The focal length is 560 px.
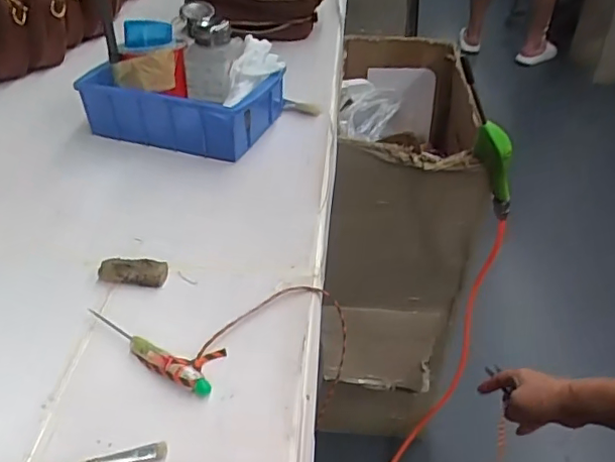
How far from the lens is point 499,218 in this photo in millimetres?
813

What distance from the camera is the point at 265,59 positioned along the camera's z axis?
24.77 inches

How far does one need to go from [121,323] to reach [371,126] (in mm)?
741

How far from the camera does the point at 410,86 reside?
1.106 m

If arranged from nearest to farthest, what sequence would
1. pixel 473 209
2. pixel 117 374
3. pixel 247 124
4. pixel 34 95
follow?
pixel 117 374 → pixel 247 124 → pixel 34 95 → pixel 473 209

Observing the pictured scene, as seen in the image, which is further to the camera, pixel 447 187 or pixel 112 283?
pixel 447 187

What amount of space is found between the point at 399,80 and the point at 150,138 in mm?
638

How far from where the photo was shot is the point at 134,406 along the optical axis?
1.172ft

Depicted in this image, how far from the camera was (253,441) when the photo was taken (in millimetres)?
331

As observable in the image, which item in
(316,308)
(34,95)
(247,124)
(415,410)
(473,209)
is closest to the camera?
(316,308)

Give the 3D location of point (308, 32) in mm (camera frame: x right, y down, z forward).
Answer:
(1, -343, 976)

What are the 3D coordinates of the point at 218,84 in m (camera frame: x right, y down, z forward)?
(-0.099, -0.163, 0.626)

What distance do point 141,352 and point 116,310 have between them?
0.055 metres

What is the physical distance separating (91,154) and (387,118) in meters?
0.595

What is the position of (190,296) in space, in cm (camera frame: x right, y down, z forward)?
(-9.1, 5.1, 43.8)

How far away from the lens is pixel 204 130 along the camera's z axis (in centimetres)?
59.2

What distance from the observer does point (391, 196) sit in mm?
778

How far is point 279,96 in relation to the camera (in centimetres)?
65.6

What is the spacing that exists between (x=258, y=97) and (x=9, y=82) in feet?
1.293

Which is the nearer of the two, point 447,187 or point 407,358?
point 447,187

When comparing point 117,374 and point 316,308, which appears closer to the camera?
point 117,374

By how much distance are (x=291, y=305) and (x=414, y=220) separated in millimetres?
435

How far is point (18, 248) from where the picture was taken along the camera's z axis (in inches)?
18.48
